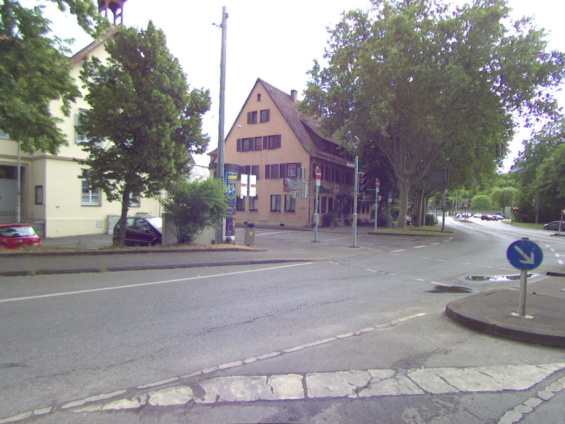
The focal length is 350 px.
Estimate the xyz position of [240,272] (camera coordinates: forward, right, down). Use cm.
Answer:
(836, -101, 140)

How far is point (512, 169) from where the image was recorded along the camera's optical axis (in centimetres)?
7619

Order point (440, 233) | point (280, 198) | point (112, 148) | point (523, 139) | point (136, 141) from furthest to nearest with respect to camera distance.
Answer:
1. point (523, 139)
2. point (280, 198)
3. point (440, 233)
4. point (112, 148)
5. point (136, 141)

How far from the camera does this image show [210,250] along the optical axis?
1095cm

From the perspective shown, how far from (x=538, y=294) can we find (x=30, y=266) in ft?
32.7

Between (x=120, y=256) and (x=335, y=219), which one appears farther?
(x=335, y=219)

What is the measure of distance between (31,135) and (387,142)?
29.9 m

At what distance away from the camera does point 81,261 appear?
811 cm

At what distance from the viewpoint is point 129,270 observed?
798 centimetres

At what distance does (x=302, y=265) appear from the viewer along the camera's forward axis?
9.65m

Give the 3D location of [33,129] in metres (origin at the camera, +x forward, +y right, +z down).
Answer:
(12.48, -9.14, -2.89)

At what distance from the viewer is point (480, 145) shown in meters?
32.5

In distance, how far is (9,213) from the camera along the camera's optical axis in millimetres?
20399

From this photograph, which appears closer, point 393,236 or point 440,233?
point 393,236

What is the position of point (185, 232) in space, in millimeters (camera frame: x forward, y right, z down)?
(11531, -3231, 656)

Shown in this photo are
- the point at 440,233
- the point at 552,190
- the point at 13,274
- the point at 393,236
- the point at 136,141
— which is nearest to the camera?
the point at 13,274

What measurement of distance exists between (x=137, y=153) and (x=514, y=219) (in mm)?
85898

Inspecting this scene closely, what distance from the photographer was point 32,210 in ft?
69.3

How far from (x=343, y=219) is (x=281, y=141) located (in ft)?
39.3

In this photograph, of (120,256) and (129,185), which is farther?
(129,185)

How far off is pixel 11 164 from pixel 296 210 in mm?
22001

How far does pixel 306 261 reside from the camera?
33.8 ft

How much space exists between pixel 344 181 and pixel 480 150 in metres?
13.6
